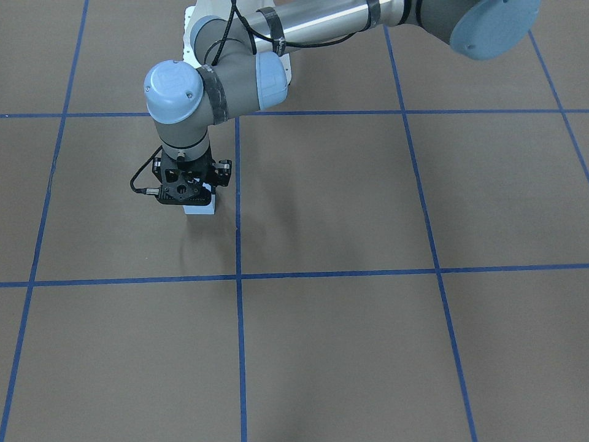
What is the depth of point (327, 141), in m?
0.977
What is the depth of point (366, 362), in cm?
77.9
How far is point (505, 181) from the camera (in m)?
0.960
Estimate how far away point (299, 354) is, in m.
0.780
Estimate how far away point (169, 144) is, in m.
0.626
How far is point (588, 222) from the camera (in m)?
0.920
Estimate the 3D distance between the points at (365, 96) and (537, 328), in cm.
62.4
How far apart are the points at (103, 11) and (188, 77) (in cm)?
75.6
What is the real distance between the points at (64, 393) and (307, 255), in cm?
50.5
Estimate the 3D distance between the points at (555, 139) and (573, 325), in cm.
45.5
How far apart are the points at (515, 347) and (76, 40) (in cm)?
121.1
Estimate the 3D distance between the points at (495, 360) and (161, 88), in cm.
74.7
